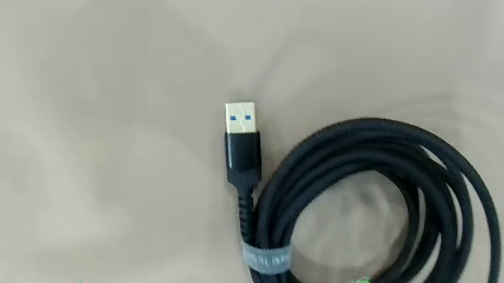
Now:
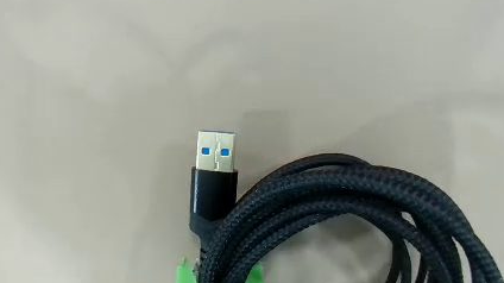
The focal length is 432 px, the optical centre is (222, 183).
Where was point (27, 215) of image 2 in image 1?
[112, 166]
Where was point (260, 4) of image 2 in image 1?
[338, 14]
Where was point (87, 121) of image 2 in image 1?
[184, 89]
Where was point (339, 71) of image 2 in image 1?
[391, 77]
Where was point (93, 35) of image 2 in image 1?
[200, 17]
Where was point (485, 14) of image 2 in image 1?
out of view
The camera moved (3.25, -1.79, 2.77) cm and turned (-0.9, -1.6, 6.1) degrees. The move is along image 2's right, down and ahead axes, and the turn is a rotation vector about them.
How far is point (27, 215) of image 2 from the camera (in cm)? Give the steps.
In image 1: (112, 166)
Lens distortion: too large to triangulate
Estimated depth: about 15.6 cm
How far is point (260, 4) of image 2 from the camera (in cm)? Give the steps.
In image 1: (338, 14)
Lens distortion: too large to triangulate
Estimated depth: about 13.7 cm
